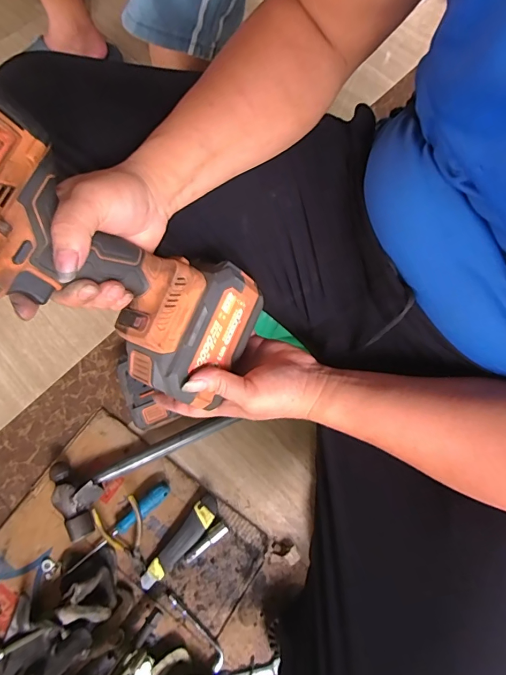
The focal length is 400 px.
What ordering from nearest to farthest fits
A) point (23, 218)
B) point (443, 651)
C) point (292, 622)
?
point (23, 218)
point (443, 651)
point (292, 622)

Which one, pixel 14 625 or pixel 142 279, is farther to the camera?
pixel 14 625

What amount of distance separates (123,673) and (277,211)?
595mm

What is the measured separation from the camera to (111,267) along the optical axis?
11.67 inches

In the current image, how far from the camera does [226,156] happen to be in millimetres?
332

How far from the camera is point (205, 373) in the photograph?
334 mm

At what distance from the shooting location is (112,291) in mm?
291

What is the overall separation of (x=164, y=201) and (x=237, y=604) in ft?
1.95

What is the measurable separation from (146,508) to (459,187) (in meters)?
0.59

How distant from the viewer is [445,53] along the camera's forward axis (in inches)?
9.63

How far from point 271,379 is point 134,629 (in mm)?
505

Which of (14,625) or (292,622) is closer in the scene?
(292,622)

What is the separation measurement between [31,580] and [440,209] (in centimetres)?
74.4

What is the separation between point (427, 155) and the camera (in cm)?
32.0

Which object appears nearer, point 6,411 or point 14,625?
point 14,625

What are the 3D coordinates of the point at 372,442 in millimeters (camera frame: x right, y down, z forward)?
(99, 86, 340)

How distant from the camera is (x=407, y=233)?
1.082ft

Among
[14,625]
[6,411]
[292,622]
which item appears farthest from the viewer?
[6,411]

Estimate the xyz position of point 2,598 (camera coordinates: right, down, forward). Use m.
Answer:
(-0.386, 0.400, 0.613)

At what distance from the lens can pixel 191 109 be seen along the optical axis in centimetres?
31.3

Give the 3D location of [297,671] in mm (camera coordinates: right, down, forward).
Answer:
(33, 252, 312)

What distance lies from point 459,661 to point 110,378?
611mm

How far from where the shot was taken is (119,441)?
0.68 m
